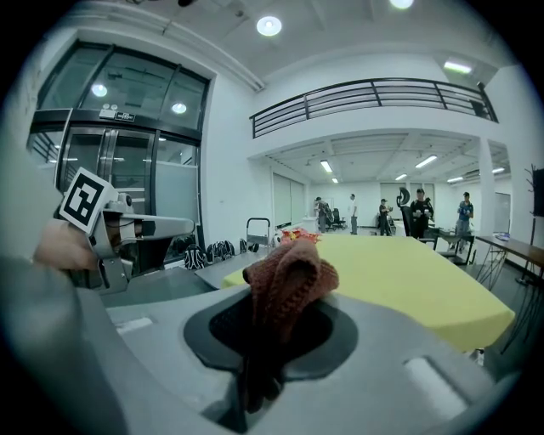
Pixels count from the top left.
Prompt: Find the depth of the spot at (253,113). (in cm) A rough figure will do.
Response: 317 cm.

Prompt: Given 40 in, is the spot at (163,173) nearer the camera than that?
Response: No.

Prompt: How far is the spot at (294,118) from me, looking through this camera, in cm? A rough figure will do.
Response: 251 cm.

